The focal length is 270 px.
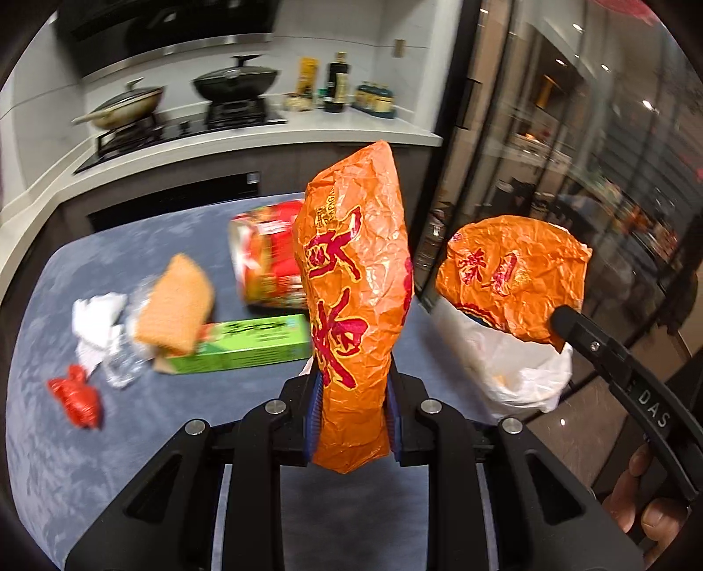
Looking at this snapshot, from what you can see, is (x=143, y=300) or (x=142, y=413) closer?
(x=142, y=413)

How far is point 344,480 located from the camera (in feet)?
0.63

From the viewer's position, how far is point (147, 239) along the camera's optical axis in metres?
0.37

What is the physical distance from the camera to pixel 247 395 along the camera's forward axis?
234 mm

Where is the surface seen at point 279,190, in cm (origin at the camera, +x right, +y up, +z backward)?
(-22.7, 29.5, -78.5)

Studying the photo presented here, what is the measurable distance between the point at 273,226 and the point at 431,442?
0.943 ft

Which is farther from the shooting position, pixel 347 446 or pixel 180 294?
pixel 180 294

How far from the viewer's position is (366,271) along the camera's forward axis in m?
0.09

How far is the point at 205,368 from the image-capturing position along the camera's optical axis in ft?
0.77

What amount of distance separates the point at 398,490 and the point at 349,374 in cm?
18.7

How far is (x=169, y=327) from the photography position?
0.686 feet

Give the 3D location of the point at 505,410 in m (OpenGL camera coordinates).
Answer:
(0.204, -0.167, -0.291)

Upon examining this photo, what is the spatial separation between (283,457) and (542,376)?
0.40 meters

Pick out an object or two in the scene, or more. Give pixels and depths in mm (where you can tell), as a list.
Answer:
- blue-grey cloth-covered table (132, 439)
- crumpled orange wrapper (356, 281): 94 mm
- red scrap (79, 397)
- red noodle cup (268, 259): 264 mm
- green box (246, 345): 243 mm

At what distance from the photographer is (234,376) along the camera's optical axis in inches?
9.61

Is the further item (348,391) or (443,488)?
(348,391)

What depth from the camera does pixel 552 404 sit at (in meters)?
0.30

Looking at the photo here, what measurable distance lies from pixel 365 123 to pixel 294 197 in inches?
20.56
